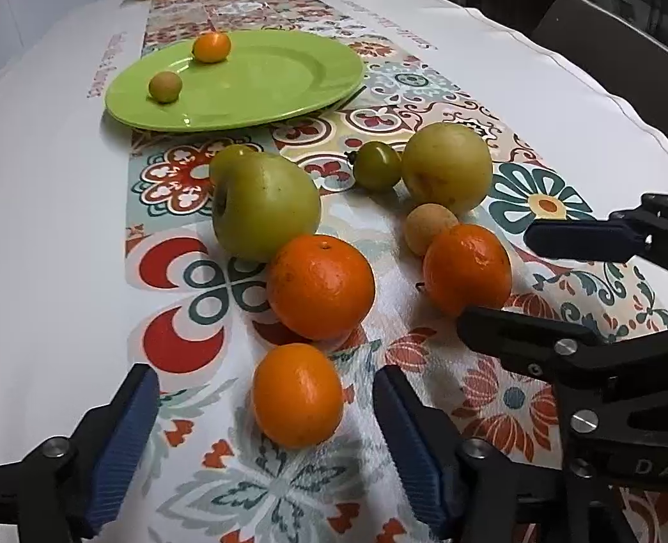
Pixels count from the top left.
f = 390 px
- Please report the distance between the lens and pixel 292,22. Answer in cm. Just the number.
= 44.4
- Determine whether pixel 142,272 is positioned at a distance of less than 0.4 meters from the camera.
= Yes.
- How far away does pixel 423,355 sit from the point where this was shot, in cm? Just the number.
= 15.5
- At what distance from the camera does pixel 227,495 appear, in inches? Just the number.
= 4.5
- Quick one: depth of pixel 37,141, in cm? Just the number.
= 25.6
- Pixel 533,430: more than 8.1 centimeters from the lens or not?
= Yes.
